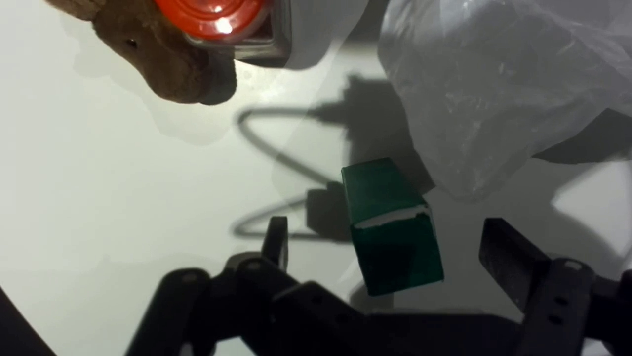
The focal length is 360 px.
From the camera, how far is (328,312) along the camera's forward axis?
8.7cm

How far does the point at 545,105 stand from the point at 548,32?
0.03 meters

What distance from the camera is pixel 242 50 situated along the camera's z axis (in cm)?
17.7

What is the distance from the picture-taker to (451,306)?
0.28 meters

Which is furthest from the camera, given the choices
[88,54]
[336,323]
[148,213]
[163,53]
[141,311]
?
[141,311]

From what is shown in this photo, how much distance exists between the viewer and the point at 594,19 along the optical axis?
0.21m

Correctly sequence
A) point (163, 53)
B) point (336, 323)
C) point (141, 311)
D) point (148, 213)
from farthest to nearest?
point (141, 311) → point (148, 213) → point (163, 53) → point (336, 323)

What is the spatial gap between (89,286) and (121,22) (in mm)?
211

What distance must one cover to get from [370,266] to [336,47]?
15.1 cm

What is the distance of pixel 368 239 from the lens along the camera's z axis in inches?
5.72

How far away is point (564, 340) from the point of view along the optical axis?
7.7cm

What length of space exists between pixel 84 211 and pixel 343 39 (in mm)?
226

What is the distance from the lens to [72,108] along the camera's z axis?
0.821 ft

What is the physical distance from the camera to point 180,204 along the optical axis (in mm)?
267

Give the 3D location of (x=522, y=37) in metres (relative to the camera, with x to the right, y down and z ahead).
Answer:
(0.079, -0.056, 0.141)

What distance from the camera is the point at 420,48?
0.431ft

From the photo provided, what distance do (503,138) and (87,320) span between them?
1.083 ft

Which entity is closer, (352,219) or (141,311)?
(352,219)

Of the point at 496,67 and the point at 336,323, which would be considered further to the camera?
the point at 496,67

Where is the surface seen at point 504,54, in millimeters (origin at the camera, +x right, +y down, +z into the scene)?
(71, -48, 139)

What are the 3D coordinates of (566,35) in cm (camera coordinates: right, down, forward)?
(10.2, -6.0, 14.9)

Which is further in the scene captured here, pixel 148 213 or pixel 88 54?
pixel 148 213

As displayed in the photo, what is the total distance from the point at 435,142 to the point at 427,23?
4.3 centimetres
